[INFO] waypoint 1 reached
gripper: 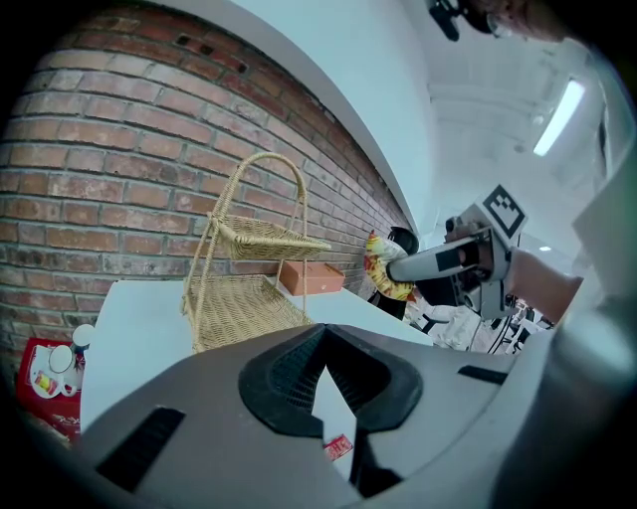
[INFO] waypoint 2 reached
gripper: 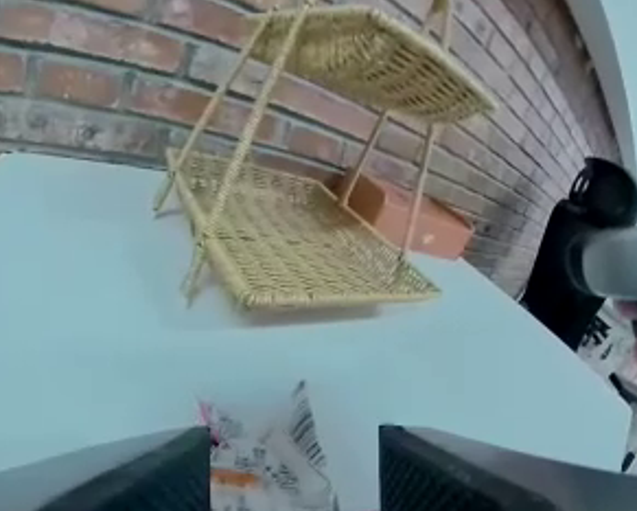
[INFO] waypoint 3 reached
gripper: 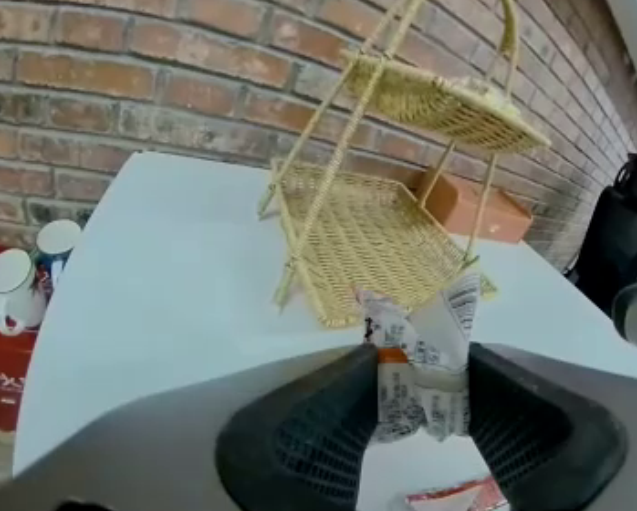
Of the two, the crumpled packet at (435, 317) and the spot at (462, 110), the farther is the spot at (462, 110).
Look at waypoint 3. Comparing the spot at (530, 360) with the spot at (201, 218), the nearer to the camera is the spot at (530, 360).
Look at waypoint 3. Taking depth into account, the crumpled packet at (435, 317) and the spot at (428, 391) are 2.8 centimetres apart.
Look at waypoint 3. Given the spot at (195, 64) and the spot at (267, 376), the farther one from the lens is the spot at (195, 64).
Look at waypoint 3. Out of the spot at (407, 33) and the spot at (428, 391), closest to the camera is the spot at (428, 391).
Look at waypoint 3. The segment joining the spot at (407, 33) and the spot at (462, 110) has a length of 34.3 centimetres.
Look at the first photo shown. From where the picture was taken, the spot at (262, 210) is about 45.7 centimetres away.
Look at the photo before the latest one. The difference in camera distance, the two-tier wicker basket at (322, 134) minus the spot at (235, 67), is 29.8 centimetres.
